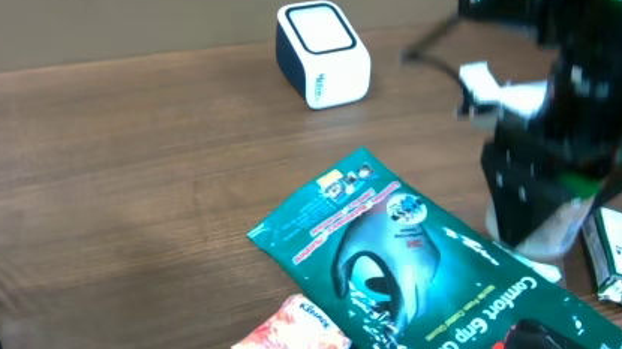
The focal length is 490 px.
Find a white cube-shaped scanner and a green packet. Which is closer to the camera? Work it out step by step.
White cube-shaped scanner: pixel (322, 56), depth ≈ 57.0 cm
Green packet: pixel (426, 294), depth ≈ 35.4 cm
Depths: 35.4 < 57.0
Closer: green packet
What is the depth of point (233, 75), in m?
0.66
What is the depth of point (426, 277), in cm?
36.5
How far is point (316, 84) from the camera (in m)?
0.57
